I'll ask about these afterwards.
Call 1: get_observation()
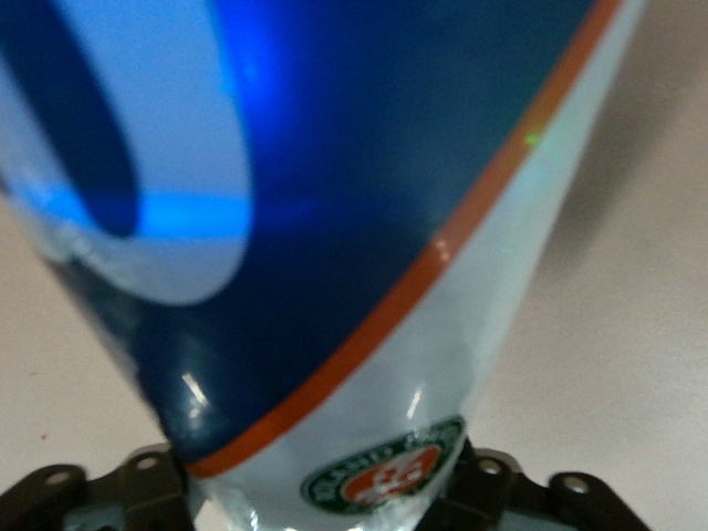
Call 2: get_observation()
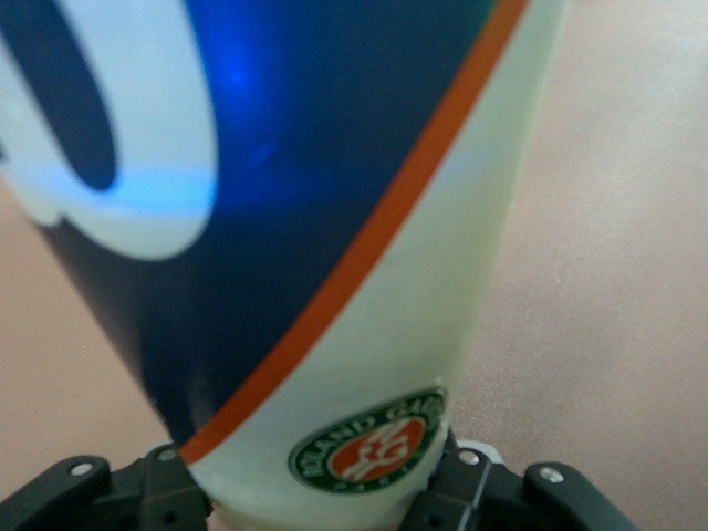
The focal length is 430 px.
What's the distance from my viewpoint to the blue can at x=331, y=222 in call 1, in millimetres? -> 86 mm
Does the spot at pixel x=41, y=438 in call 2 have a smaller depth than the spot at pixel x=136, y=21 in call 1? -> no
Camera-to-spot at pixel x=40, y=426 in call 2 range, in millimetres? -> 201 mm
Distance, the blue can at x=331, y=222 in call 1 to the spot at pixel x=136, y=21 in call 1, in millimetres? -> 48 mm
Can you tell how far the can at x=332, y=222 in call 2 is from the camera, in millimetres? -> 50 mm
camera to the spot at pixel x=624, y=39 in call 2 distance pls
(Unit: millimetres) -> 533 mm
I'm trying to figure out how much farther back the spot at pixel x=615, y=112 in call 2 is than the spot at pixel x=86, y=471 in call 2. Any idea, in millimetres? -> 293 mm
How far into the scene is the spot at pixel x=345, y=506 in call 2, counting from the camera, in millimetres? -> 87 mm
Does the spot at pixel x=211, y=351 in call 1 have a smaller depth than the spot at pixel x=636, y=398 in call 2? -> yes
